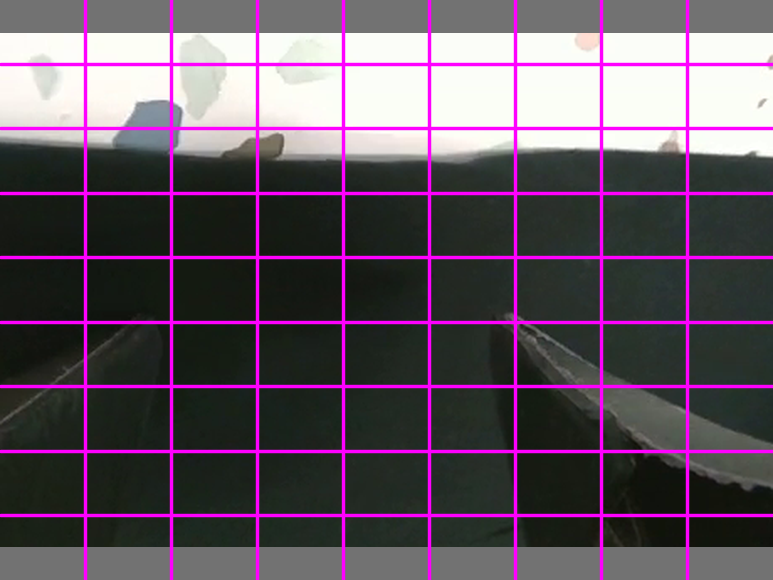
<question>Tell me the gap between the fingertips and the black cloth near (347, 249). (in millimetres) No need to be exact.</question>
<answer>25 mm</answer>
